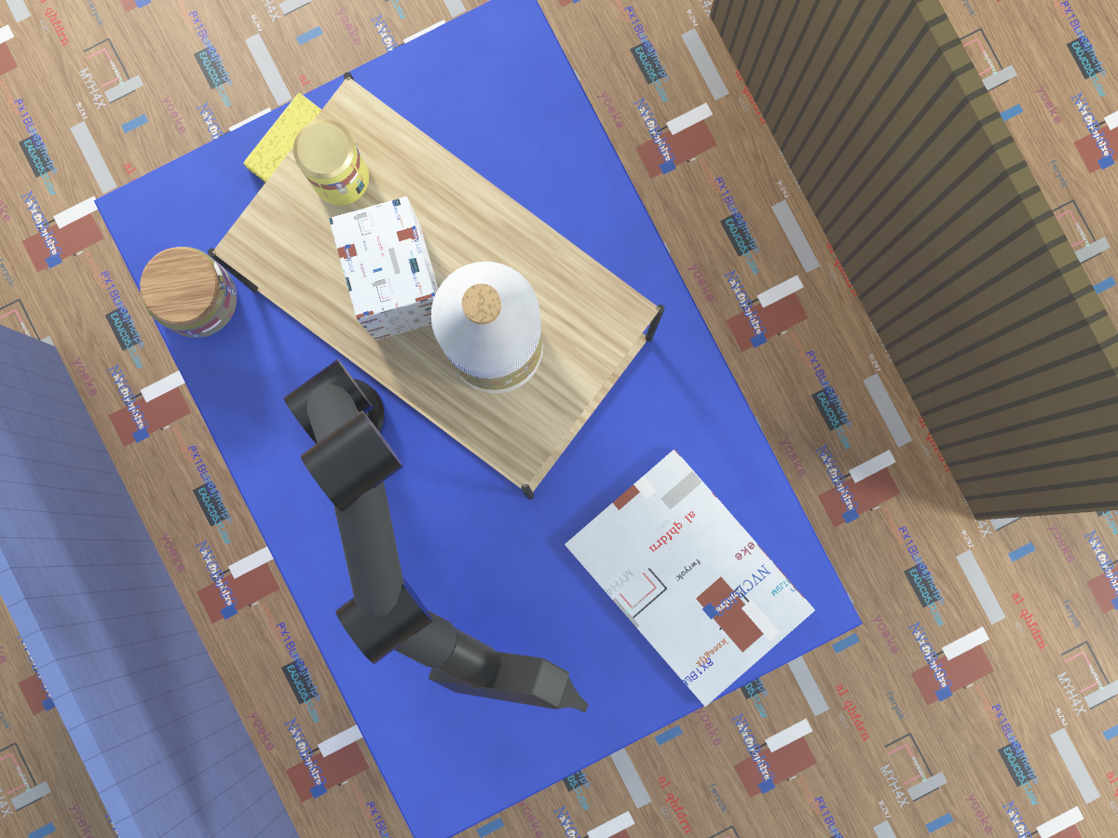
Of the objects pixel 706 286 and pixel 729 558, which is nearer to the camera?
pixel 729 558

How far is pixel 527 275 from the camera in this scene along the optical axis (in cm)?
176.7

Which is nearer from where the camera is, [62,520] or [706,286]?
[62,520]

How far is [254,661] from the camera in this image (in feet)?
8.502

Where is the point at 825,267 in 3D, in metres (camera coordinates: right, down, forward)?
(0.370, -0.210, 2.627)

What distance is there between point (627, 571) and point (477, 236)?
0.420 metres

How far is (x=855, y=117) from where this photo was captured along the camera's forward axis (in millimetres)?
2167

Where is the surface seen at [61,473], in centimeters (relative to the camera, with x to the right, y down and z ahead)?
(-60.1, 6.6, 228.5)

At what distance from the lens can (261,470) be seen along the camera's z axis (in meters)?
2.003

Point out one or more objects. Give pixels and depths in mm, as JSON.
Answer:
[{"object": "can", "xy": [331, 161], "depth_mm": 1639}, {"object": "book", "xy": [689, 577], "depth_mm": 1983}]

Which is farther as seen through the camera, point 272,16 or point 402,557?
point 272,16

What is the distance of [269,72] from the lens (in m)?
2.648

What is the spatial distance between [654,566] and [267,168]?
1.915ft

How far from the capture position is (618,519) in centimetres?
198.7

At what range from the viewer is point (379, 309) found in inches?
63.16

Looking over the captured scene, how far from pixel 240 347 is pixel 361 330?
29.3 centimetres

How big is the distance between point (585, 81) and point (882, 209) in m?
0.569

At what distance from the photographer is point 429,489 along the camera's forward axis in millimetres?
2001
